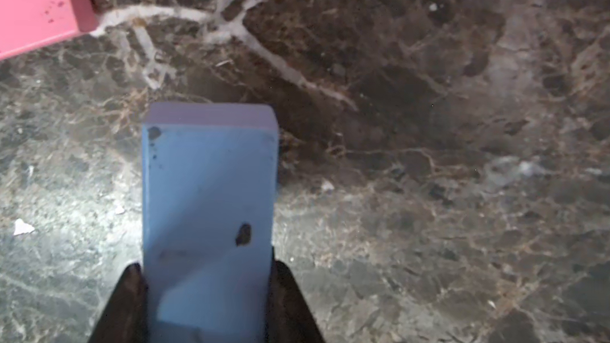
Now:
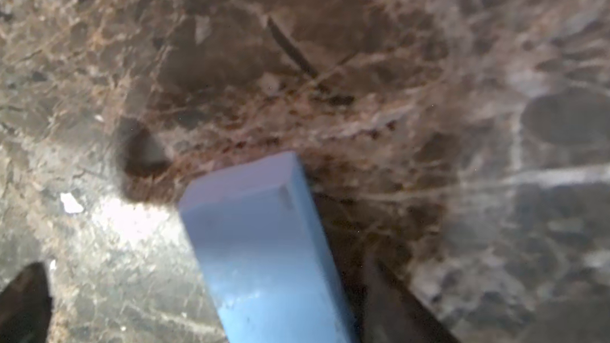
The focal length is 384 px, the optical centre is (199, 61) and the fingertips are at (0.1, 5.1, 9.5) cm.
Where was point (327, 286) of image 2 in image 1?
out of view
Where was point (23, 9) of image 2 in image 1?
[466, 202]
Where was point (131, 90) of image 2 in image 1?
[534, 293]
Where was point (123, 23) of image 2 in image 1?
[554, 245]
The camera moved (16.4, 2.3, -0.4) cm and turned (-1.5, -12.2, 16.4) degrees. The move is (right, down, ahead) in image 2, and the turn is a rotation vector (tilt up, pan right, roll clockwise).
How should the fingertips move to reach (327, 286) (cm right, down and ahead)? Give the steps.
Match in image 1: out of view, so can't triangulate
Depth by eye ≈ 7.9 cm
Right of the camera ≈ 2.6 cm
Down from the camera ≈ 4.3 cm
From the fingertips = (right, down, depth) − fingertips = (2.6, 4.3, 7.9) − (0.1, 5.1, 9.5) = (2.5, -0.8, -1.6) cm
Between the fingers? maybe
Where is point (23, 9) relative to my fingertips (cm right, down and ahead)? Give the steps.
Match in image 1: (466, 202)
Lens distortion: small
Corrected for the turn = (466, 202) rotated by (1.5, 12.2, -16.4) degrees = (644, 109)
Parallax in x = 644 − 23 = 621 px
Pixels from centre = 644 − 199 = 445 px
Depth = (focal length × move right − pixels from centre × move ahead) ÷ parallax = (384 × 16.4 − 445 × (-0.4)) ÷ 621 = (6297.6 − (-178)) ÷ 621 = 6475.6 ÷ 621 = 10.4 cm
Right of the camera = (x − centre x) × depth ÷ focal length = (23 − 199) × 10.4 ÷ 384 = -4.8 cm
Down from the camera = (y − centre y) × depth ÷ focal length = (9 − 61) × 10.4 ÷ 384 = -1.4 cm
From the fingertips = (right, down, depth) − fingertips = (-4.8, -1.4, 10.4) − (0.1, 5.1, 9.5) = (-4.9, -6.5, 0.9) cm
Between the fingers? no
